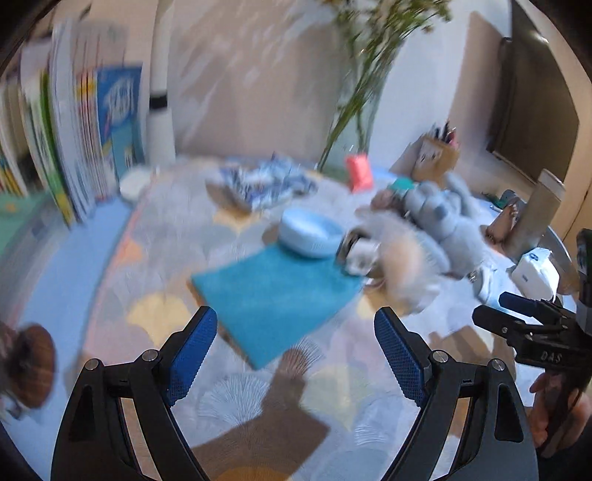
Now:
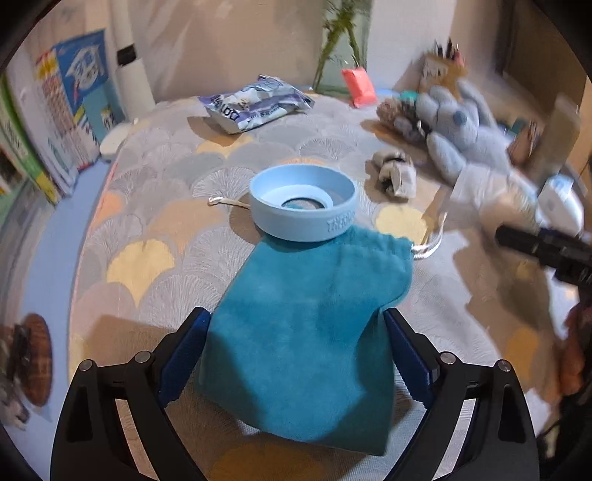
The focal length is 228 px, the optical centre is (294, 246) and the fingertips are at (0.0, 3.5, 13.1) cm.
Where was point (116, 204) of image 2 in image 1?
[138, 253]
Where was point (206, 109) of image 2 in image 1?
[225, 183]
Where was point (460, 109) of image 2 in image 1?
[442, 203]
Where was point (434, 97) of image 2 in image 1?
[422, 190]
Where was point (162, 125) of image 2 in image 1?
[183, 184]
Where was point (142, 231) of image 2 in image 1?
[162, 285]
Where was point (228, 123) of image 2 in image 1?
[243, 201]
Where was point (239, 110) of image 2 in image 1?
[254, 191]
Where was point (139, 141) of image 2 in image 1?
[161, 195]
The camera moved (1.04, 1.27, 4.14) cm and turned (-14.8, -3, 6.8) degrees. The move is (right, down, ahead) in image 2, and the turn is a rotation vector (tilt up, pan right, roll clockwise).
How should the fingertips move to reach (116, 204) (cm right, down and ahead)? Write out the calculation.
Same point in image 1: (138, 253)
Lens distortion: too large to triangulate
Estimated depth ≈ 15.8 cm
Right of the camera ≈ -16.1 cm
Down from the camera ≈ -3.9 cm
Offset = (right, down, depth) - fingertips = (-16.1, -3.9, 15.8) - (0.0, 3.5, 13.1) = (-16.1, -7.4, 2.7) cm
If I closed now, would that point be between the fingertips? no
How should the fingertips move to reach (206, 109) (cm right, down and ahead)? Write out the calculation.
Same point in image 1: (225, 183)
Lens distortion: too large to triangulate
Estimated depth ≈ 19.9 cm
Right of the camera ≈ -9.4 cm
Down from the camera ≈ -14.8 cm
Offset = (right, down, depth) - fingertips = (-9.4, -14.8, 19.9) - (0.0, 3.5, 13.1) = (-9.4, -18.3, 6.8) cm
If I closed now, would that point be between the fingertips? no
